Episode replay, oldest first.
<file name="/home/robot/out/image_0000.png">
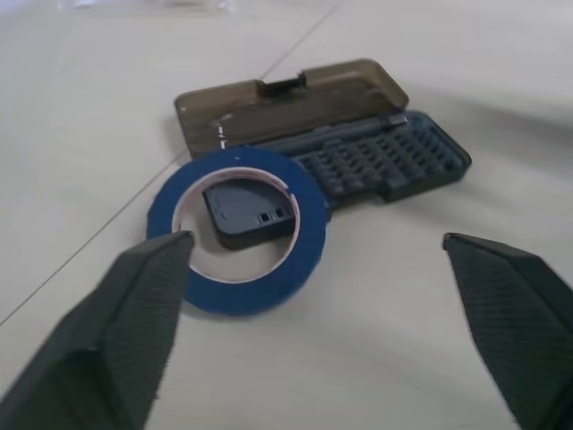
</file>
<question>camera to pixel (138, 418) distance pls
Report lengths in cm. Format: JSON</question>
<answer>{"value_cm": 6.6}</answer>
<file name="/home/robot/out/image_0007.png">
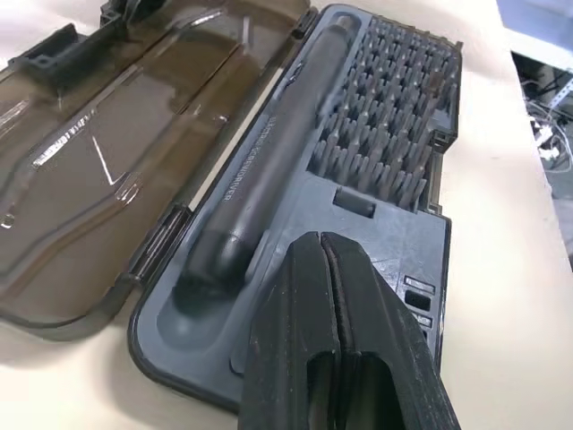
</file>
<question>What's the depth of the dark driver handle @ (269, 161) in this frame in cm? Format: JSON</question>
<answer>{"value_cm": 11.4}</answer>
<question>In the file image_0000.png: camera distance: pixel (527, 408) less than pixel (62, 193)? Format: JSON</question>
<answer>{"value": true}</answer>
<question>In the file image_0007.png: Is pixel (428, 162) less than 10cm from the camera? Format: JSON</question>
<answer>{"value": false}</answer>
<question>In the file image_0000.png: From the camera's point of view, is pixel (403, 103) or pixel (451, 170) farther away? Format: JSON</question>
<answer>{"value": "pixel (403, 103)"}</answer>
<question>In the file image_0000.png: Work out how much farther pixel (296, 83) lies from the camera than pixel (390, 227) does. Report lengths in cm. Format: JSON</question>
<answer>{"value_cm": 9.6}</answer>
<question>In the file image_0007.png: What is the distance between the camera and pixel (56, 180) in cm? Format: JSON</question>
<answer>{"value_cm": 11.1}</answer>
